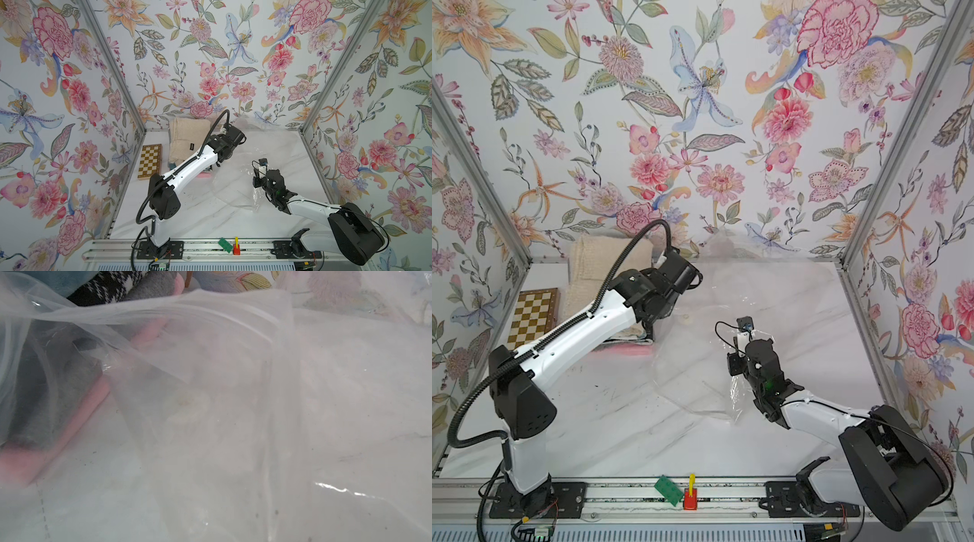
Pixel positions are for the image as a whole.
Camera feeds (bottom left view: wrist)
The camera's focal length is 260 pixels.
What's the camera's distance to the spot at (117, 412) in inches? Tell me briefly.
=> Around 12.3 inches.
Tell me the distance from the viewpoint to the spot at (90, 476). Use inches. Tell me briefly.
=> Approximately 10.3 inches.
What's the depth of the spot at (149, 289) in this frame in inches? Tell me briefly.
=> Close to 15.6 inches.
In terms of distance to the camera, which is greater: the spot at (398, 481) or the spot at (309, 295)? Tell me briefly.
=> I'd go with the spot at (309, 295).
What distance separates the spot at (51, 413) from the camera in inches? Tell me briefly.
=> About 10.7 inches.
